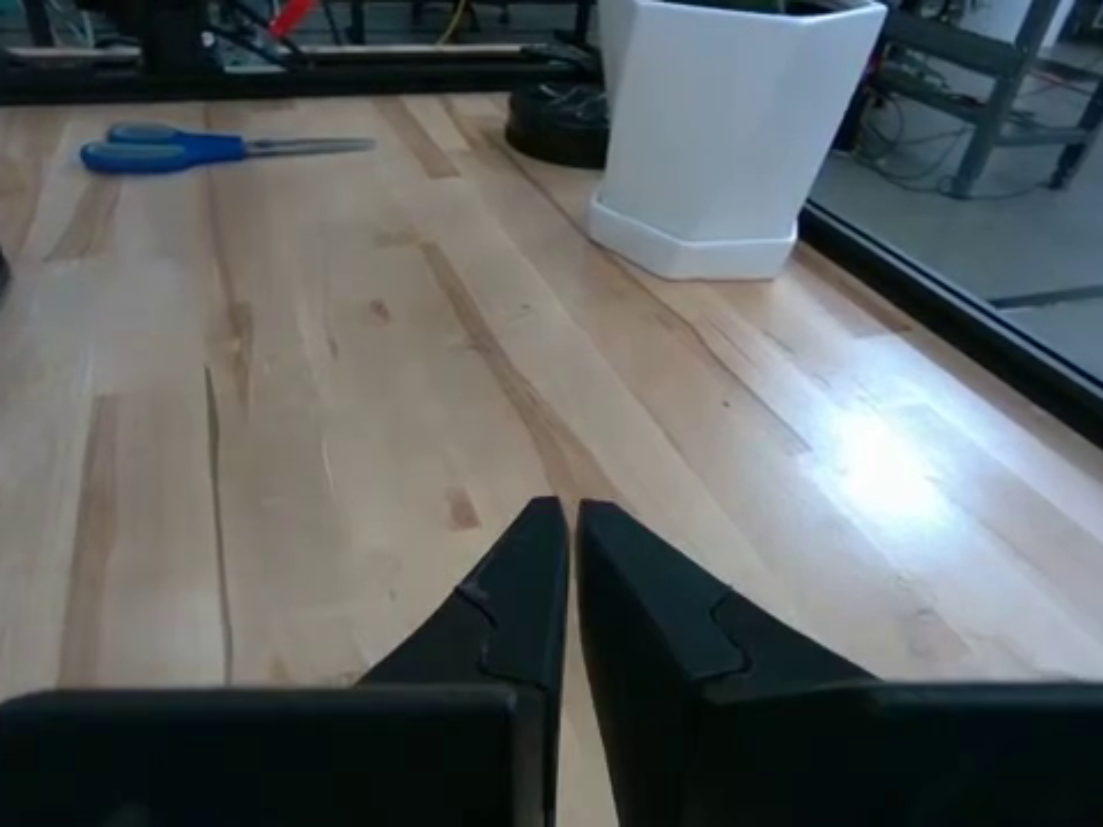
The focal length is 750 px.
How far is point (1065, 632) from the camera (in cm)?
23.5
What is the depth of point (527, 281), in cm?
40.3
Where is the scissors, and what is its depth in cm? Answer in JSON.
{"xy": [141, 148], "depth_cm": 49.3}
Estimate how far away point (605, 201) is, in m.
0.43
